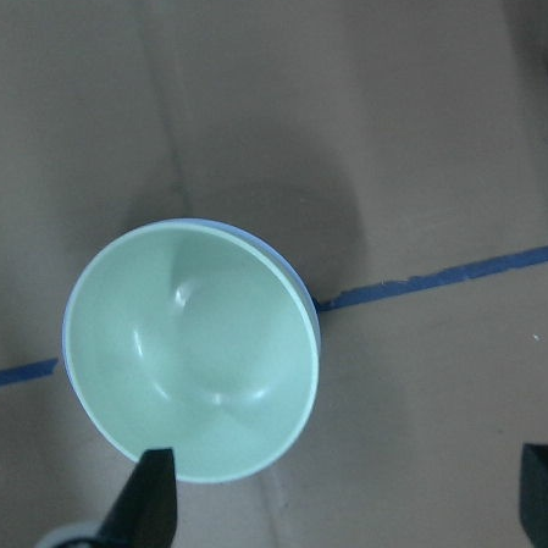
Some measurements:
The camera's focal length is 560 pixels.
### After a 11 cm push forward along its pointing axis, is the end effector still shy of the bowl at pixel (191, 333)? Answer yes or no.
yes

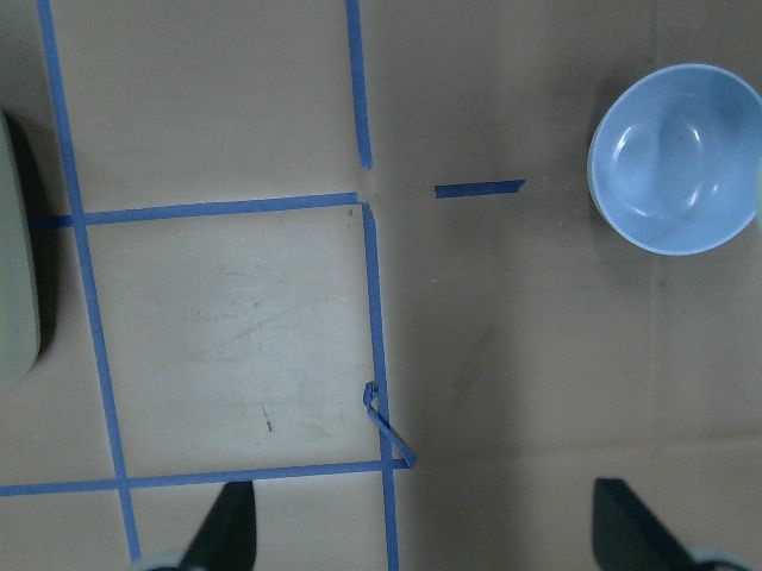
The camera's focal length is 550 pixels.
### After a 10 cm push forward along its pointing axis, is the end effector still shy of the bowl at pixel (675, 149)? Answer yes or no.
yes

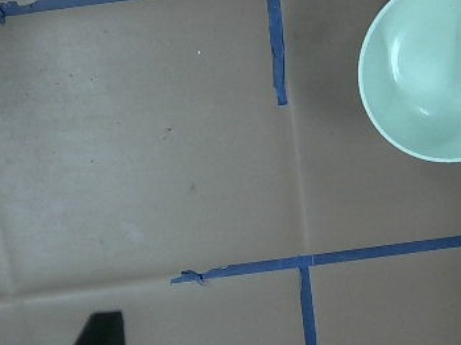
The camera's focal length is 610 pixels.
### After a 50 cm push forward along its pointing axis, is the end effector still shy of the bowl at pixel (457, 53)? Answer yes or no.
no

